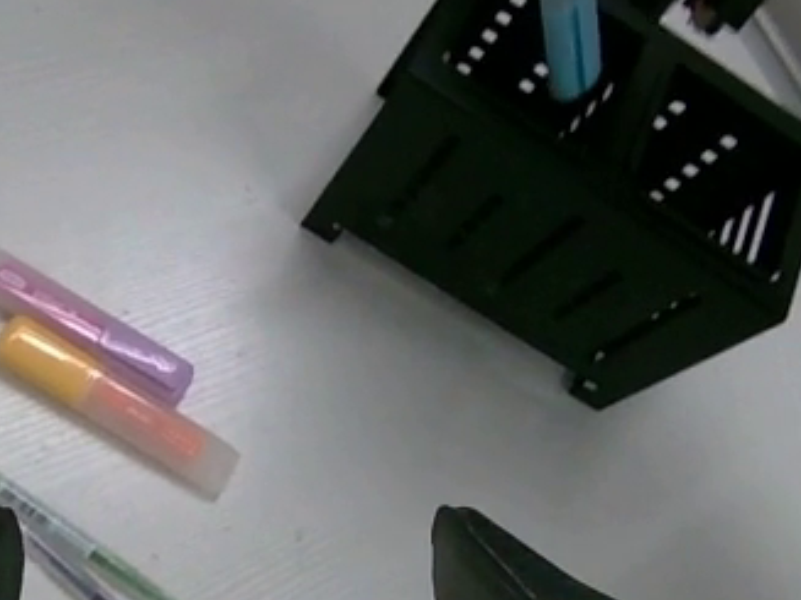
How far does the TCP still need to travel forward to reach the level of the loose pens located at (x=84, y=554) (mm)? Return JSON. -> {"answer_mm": 129}
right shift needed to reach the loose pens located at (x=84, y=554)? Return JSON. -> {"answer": false}
